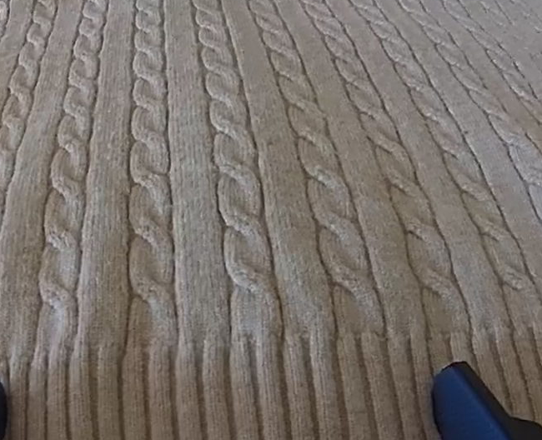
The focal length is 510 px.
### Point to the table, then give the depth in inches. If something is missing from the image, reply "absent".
absent

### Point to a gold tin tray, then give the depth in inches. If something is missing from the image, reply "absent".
absent

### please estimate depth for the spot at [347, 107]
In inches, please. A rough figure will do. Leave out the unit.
6

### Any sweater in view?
Yep

